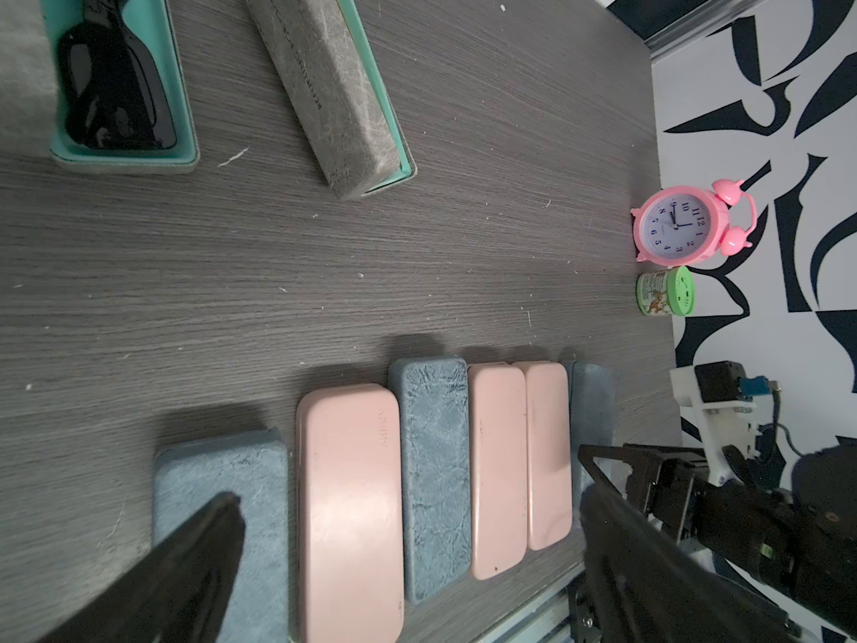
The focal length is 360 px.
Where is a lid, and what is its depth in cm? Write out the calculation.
Location: (681, 279)
Edges: (681, 266), (681, 315)
Size in the image = 315 − 266 = 49 px
Physical size ≈ 6.6 cm
Distance from the camera = focal length × physical size / size in the image = 360 × 6.6 / 49 = 48.5 cm
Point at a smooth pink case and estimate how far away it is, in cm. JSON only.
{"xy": [349, 436], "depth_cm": 23.1}
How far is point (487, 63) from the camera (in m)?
0.390
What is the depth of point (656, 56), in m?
0.676
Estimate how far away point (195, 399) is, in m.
0.214
